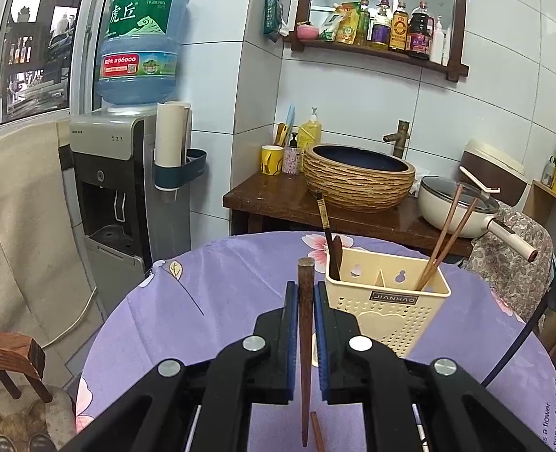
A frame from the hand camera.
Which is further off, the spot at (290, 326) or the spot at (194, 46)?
It would be the spot at (194, 46).

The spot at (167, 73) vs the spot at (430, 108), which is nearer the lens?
It's the spot at (167, 73).

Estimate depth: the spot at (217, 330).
Roughly 14.9 inches.

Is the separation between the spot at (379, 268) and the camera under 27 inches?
Yes

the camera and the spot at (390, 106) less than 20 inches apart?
No

